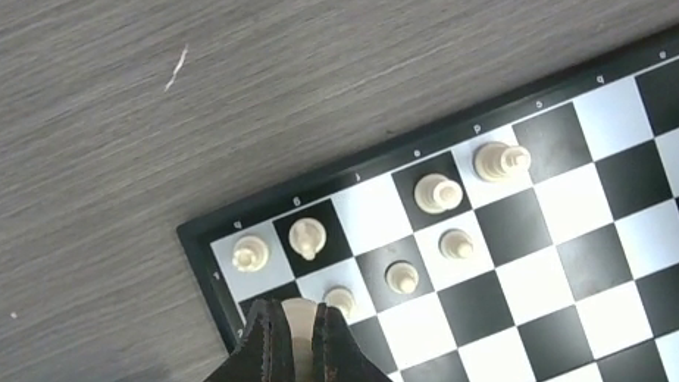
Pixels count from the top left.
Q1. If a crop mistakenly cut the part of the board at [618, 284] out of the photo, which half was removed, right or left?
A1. Right.

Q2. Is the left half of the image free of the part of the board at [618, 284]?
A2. Yes.

